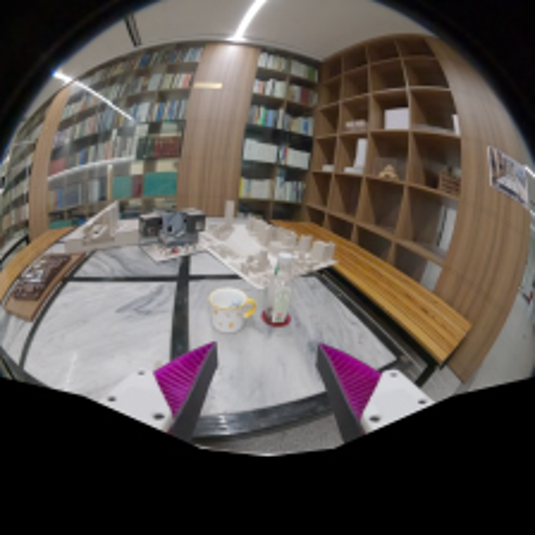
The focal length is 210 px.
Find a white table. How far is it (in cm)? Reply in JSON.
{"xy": [120, 335], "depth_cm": 43.7}
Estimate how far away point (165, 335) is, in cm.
48.5
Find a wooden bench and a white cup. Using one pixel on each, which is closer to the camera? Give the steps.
Wooden bench: pixel (395, 299), depth ≈ 97.1 cm
White cup: pixel (228, 309), depth ≈ 49.6 cm
Comparison: 49.6 < 97.1
Answer: white cup
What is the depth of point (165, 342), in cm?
46.2
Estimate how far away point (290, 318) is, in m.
0.625
